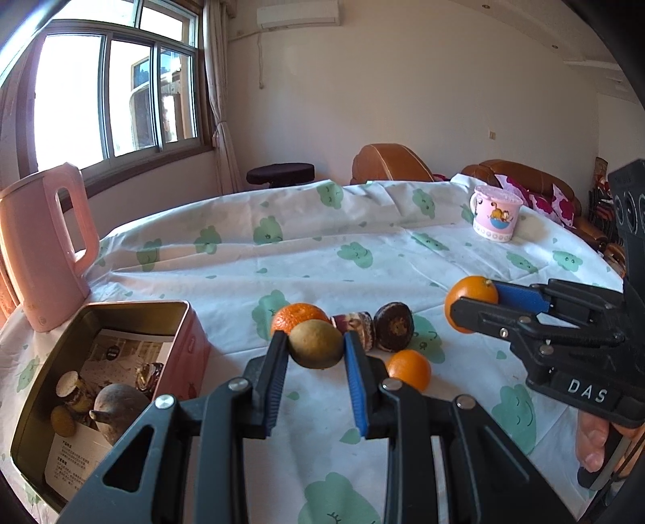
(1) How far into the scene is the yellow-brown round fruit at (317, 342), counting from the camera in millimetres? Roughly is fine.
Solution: Close to 107 millimeters.
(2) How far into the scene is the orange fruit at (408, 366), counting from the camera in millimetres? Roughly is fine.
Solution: Close to 146 millimeters.
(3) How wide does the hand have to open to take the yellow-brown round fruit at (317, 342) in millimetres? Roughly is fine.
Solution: My estimate is 24 millimeters.
